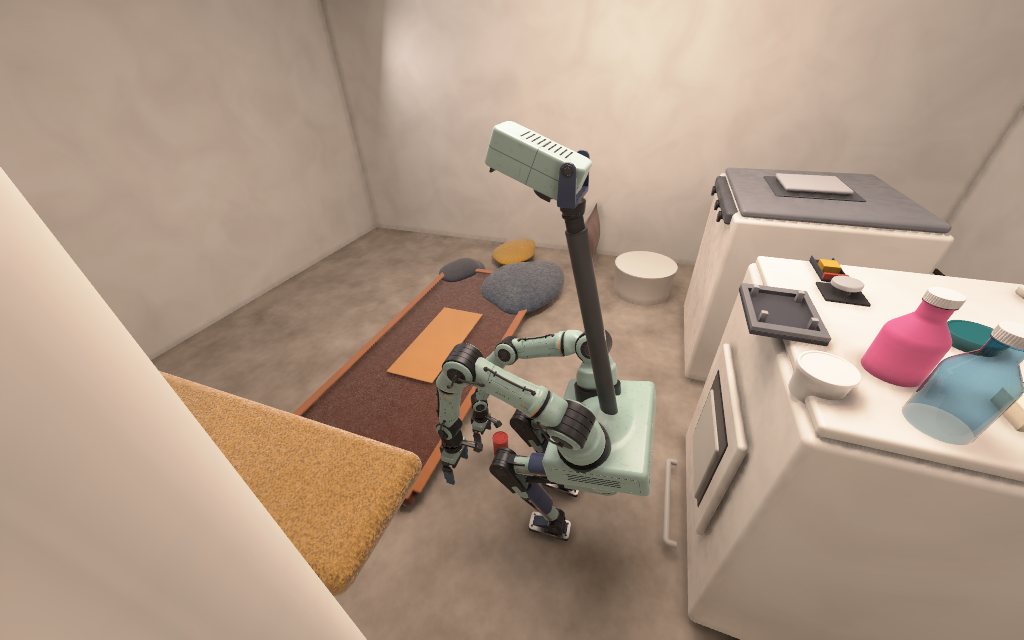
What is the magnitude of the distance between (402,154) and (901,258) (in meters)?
3.627

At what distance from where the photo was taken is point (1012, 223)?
2.071 m

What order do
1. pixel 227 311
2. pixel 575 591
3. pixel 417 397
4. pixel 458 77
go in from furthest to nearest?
pixel 458 77
pixel 227 311
pixel 417 397
pixel 575 591

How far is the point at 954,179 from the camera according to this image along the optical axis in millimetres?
2398

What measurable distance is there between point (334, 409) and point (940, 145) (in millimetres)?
3921

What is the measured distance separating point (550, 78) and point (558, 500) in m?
2.889

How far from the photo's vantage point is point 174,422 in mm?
121

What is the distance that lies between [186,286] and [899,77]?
184.25 inches

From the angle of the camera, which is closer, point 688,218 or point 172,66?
point 172,66

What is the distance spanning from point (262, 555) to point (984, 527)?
110.8cm

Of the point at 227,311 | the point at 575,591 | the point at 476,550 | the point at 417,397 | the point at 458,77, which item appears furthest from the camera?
the point at 458,77

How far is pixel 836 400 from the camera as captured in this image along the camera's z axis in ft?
2.412

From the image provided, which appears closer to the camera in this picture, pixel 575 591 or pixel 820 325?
pixel 820 325

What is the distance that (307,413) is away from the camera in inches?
76.20

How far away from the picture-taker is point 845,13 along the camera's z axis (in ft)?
7.117

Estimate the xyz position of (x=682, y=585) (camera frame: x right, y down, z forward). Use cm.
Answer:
(59.9, 93.3, 132.1)

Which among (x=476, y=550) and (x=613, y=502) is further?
(x=613, y=502)

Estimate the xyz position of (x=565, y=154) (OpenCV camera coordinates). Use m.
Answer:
(0.112, -0.346, 0.786)

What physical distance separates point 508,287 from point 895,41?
2694 millimetres

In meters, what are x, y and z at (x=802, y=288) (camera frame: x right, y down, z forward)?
(0.831, -0.090, 1.075)

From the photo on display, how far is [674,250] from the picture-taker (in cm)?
324.7

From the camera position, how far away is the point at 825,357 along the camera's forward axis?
0.773m

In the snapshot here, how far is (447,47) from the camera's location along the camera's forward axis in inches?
117.22
